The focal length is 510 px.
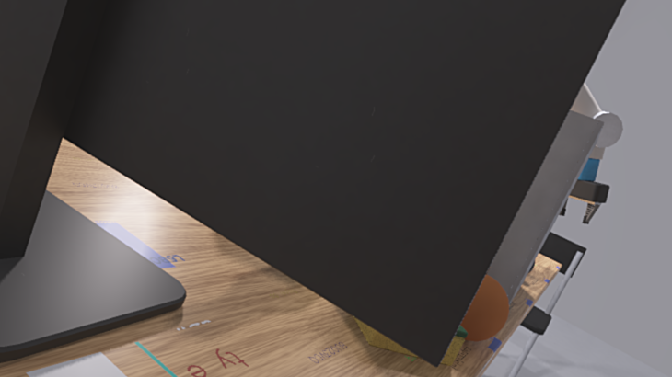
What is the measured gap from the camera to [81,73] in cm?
31.2

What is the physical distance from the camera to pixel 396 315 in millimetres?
236

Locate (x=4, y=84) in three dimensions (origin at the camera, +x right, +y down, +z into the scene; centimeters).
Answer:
(-20.1, -6.3, 30.5)

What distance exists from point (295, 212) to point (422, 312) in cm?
7.8

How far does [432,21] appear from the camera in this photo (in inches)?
9.09

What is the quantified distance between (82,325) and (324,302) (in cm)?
25.3

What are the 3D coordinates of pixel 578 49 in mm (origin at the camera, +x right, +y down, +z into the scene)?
(97, -56, 208)

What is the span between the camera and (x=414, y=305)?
0.233 m

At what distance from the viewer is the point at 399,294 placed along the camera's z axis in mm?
236

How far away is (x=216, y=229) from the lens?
276 millimetres

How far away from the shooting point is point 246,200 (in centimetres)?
26.8

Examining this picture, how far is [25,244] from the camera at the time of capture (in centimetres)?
33.1

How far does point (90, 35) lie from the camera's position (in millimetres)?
306

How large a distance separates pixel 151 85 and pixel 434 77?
0.538 ft

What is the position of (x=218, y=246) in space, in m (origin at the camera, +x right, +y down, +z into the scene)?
(-0.121, 0.060, 0.524)
